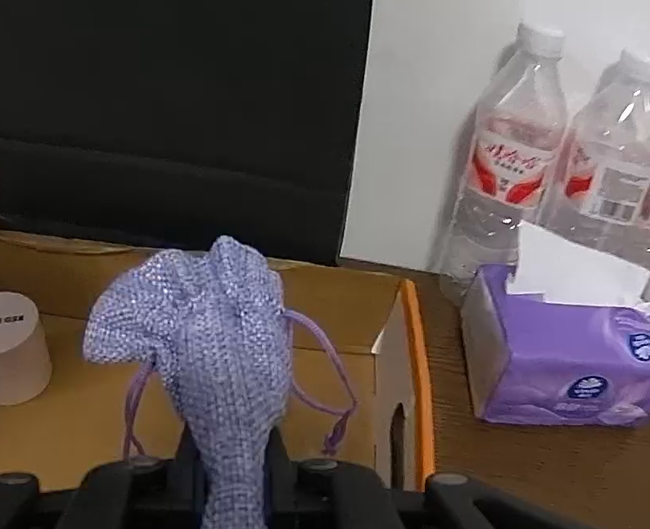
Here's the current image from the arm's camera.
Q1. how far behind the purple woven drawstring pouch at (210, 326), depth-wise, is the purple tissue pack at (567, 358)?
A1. 21.1 centimeters

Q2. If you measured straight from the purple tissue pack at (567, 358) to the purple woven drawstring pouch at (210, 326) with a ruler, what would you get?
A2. 28.1 centimeters

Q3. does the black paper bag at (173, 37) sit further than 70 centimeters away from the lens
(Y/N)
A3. N

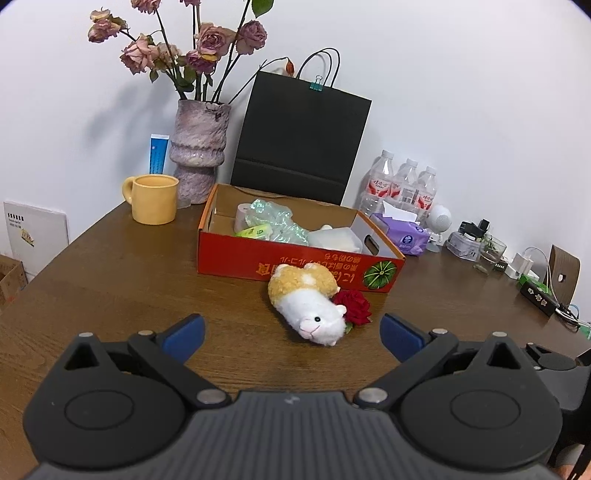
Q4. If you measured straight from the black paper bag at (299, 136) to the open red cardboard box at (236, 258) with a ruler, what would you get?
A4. 32.0 centimeters

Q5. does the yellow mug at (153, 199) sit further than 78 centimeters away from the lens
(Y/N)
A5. N

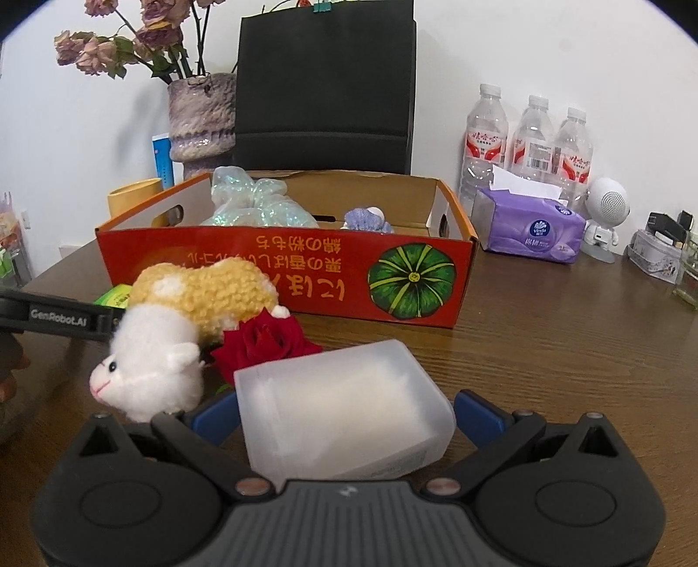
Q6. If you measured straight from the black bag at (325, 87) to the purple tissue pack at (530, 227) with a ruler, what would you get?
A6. 31.7 centimeters

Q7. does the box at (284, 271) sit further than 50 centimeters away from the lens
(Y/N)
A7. N

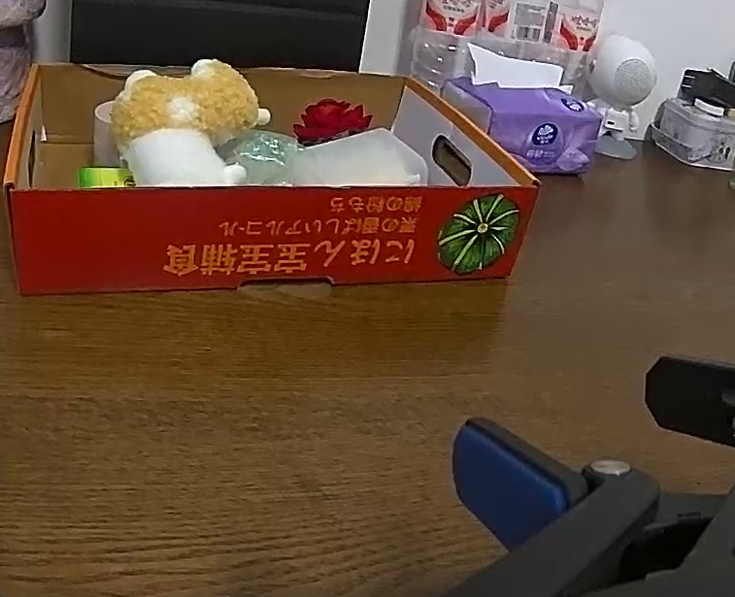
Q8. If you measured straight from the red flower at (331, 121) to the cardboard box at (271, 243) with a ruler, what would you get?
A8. 15.4 centimeters

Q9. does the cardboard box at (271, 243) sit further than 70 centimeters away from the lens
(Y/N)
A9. N

